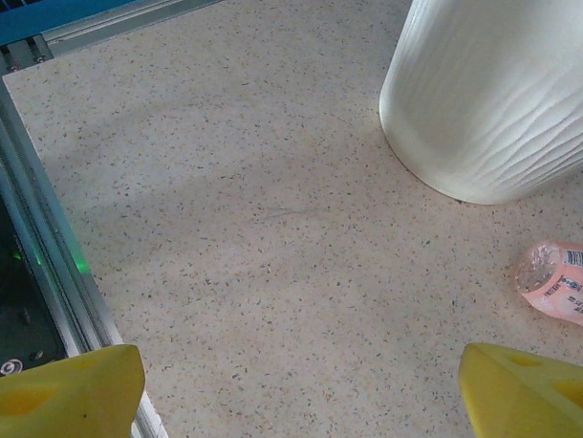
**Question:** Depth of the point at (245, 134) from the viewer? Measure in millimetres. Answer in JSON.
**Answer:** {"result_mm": 409}

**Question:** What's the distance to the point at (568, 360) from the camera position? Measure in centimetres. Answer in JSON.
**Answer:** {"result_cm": 34.9}

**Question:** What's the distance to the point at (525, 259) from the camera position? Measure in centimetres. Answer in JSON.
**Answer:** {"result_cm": 36.2}

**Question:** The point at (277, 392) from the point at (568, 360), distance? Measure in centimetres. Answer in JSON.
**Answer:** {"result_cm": 27.8}

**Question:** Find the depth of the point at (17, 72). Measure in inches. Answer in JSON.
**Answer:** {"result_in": 16.2}

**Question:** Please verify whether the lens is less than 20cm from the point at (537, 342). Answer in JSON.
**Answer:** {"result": false}

